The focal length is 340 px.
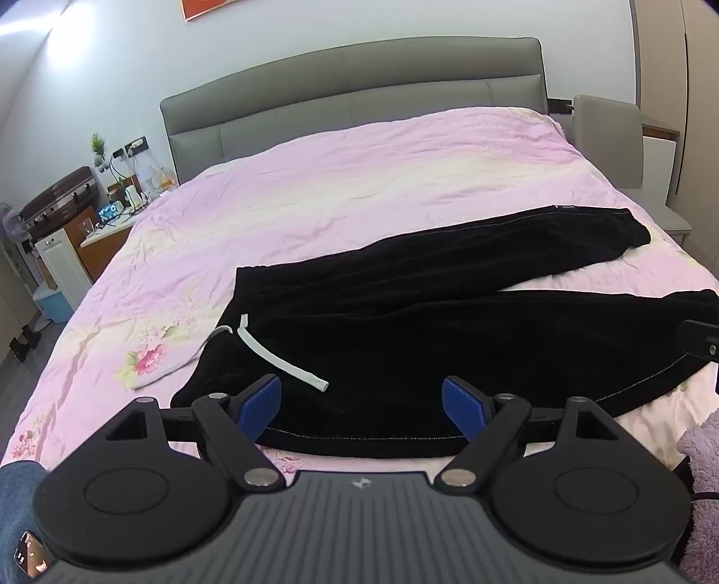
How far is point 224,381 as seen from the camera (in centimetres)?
39.6

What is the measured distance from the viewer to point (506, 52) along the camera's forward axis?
3.537 feet

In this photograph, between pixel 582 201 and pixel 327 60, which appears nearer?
pixel 582 201

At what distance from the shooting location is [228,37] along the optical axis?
1147 mm

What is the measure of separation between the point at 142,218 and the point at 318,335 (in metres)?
1.018

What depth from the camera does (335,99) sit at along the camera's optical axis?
124.9 cm

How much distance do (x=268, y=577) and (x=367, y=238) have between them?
694 millimetres

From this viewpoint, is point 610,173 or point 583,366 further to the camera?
point 610,173

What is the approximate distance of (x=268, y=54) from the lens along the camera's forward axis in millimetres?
1222

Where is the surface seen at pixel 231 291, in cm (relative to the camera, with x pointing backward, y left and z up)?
(-63.6, 26.2, 1.7)

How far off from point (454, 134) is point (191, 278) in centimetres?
92.6

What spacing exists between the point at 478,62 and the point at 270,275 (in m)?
1.308

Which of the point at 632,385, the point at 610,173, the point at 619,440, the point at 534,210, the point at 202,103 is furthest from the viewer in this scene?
the point at 202,103

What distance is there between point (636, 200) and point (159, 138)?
93.65 inches

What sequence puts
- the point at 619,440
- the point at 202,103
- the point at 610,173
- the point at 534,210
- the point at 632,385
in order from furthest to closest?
the point at 202,103
the point at 610,173
the point at 534,210
the point at 632,385
the point at 619,440

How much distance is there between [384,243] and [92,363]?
2.227ft

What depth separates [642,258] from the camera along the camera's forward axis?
1.667 ft

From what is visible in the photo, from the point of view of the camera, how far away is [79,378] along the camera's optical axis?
0.497 metres

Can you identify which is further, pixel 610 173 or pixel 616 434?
pixel 610 173

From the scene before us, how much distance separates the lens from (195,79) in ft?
4.149

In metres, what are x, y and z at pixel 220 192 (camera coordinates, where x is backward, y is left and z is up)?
(-1.017, 0.477, 0.366)

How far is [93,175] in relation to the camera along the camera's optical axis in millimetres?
1492

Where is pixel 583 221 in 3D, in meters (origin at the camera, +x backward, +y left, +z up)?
(-0.602, -0.492, 0.173)
